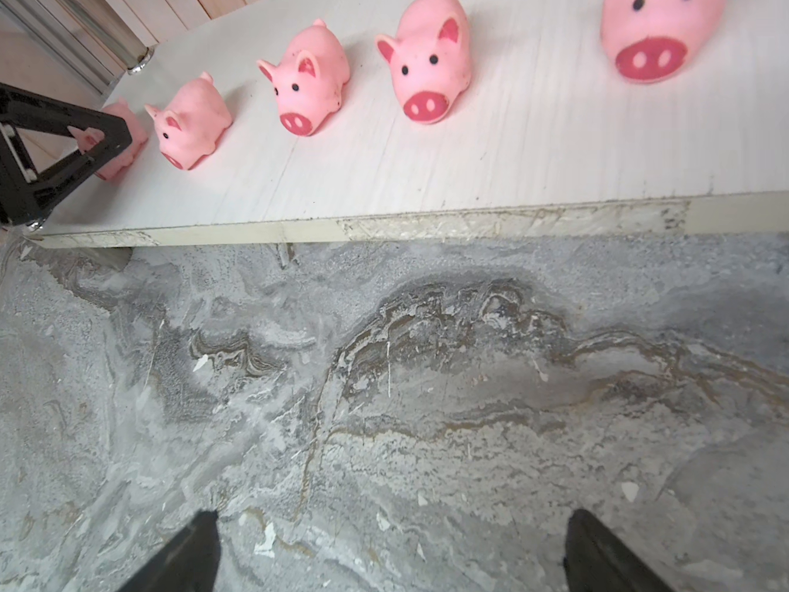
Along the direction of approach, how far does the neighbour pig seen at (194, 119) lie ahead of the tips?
Approximately 17.5 cm

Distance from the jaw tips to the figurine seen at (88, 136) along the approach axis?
Approximately 19.9 cm

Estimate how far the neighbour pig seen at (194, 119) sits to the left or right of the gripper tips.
Left: 11.4 cm

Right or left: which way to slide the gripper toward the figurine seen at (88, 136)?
Left

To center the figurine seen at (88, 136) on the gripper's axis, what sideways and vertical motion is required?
Left: 19.3 cm / up: 6.8 cm

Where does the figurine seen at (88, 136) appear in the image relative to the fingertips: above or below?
Above

